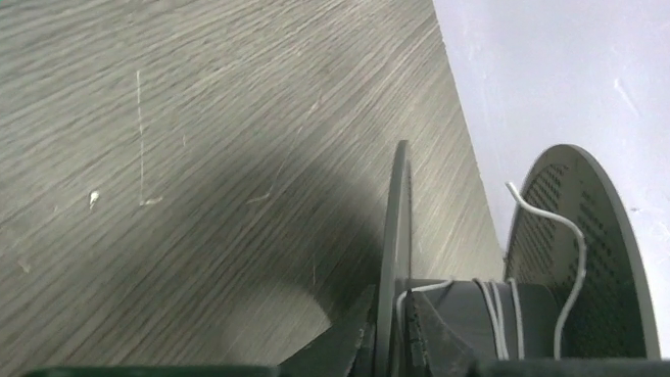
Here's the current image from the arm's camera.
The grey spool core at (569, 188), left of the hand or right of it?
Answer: Right, no doubt.
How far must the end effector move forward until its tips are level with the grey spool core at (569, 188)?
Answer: 5.1 cm ahead.
